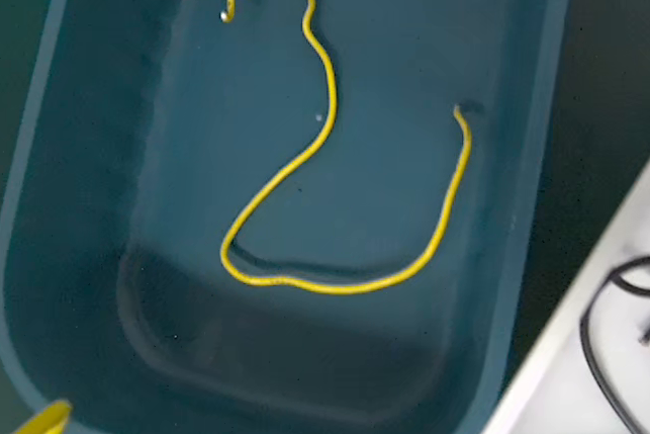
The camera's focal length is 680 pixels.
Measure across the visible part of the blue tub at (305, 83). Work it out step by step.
Actual size ≈ 16.5 cm
Edge pixels: (44, 36), (546, 127)
Size in pixels = √((546 - 44)² + (127 - 36)²) = 510 px
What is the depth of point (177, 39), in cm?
28.7
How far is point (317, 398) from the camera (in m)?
0.257
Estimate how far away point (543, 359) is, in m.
0.187
